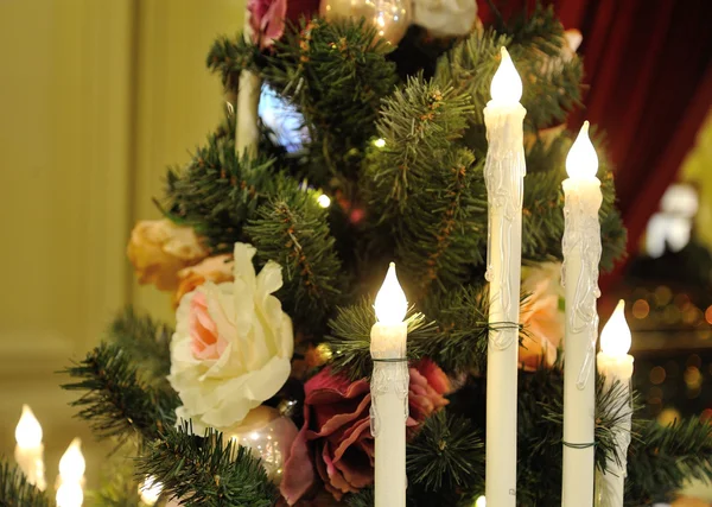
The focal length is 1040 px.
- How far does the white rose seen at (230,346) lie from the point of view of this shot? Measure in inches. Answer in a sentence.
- The camera is separated from the white rose seen at (230,346) by 25.2 inches.
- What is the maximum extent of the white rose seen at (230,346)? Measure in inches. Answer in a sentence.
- The physical length of the white rose seen at (230,346) comes to roughly 4.7 inches.
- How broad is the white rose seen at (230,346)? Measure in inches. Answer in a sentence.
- From the image, the width of the white rose seen at (230,346) is estimated at 2.9 inches.
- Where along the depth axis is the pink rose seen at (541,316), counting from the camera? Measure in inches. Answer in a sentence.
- The pink rose seen at (541,316) sits 26.7 inches from the camera.
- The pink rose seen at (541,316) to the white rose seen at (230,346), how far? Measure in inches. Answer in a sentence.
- A straight line from the pink rose seen at (541,316) to the white rose seen at (230,346) would be 8.0 inches long.
